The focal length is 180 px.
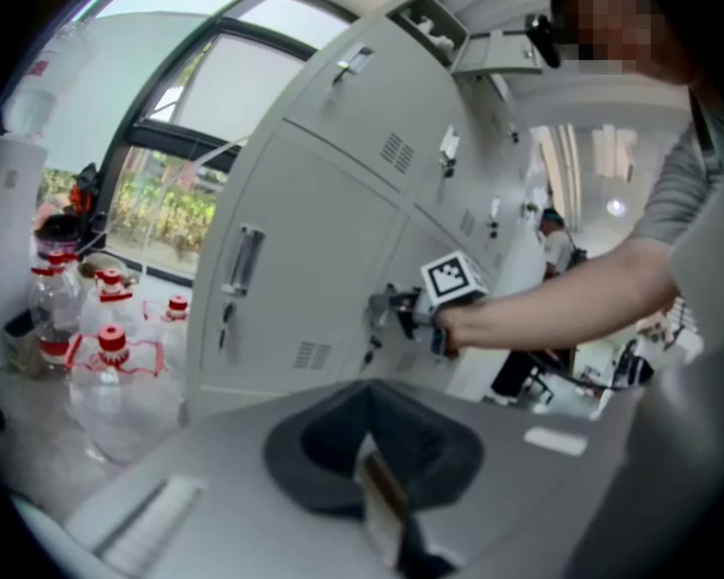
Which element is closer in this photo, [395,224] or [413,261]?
[395,224]

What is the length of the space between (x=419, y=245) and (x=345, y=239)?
0.182m

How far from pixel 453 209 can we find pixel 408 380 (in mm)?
517

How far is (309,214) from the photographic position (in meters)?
0.273

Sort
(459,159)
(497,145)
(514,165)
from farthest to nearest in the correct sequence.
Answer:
(514,165)
(497,145)
(459,159)

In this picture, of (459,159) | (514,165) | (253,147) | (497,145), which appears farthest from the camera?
(514,165)

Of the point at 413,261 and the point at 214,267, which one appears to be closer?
the point at 214,267

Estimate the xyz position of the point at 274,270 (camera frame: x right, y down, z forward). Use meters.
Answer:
(-0.140, -0.030, 0.273)

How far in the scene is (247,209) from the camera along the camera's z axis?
0.229 m

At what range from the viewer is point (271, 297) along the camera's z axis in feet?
0.928

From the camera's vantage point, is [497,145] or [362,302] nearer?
[362,302]

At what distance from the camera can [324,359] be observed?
0.366 m

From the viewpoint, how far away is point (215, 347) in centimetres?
25.5

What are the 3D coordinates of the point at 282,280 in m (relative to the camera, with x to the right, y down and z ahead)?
(-0.131, -0.015, 0.284)

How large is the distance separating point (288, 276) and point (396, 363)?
38.3 cm

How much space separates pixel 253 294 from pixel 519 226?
102.3cm

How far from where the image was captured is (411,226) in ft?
1.217

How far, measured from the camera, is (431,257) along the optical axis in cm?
42.7

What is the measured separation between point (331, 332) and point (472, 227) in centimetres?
49.2

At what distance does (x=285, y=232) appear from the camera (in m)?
0.264

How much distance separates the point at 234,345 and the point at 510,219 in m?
0.985

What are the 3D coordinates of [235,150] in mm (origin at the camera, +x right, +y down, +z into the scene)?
(-604, -665, 638)

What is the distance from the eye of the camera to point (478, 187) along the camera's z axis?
447mm
